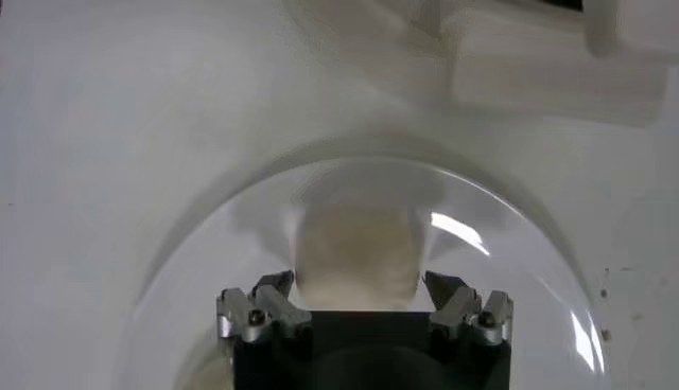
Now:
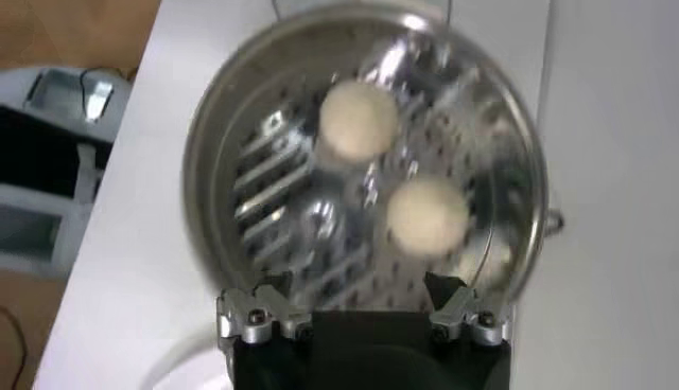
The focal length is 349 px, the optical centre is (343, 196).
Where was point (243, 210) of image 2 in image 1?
out of view
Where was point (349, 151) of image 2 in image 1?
out of view
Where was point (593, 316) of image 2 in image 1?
out of view
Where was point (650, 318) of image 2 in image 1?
out of view
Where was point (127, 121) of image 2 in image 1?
out of view
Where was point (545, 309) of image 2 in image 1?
out of view
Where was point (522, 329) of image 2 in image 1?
out of view
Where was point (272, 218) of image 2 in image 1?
out of view
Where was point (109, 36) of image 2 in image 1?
out of view
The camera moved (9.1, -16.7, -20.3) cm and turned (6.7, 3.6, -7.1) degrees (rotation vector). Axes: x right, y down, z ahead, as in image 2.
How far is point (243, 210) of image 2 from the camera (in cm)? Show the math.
Match in image 1: out of view, so can't triangulate
Depth by eye ≈ 32.6 cm
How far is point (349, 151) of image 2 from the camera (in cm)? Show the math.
Match in image 1: out of view, so can't triangulate
Depth by eye ≈ 32.6 cm
